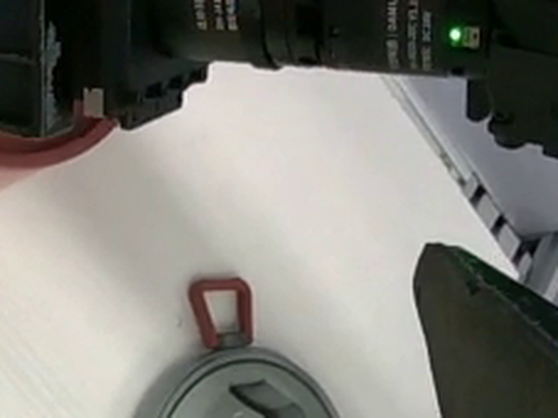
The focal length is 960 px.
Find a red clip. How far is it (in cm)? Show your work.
Location: (242, 335)
Opposite edges: (220, 279), (220, 347)
Apparent size = 347 - 279 = 68 px
Real size: about 3.6 cm
Depth = focal length * real size / apparent size = 960 * 3.6 / 68 = 50.8 cm
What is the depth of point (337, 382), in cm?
55.6
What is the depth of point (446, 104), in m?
0.70
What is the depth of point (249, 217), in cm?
54.4
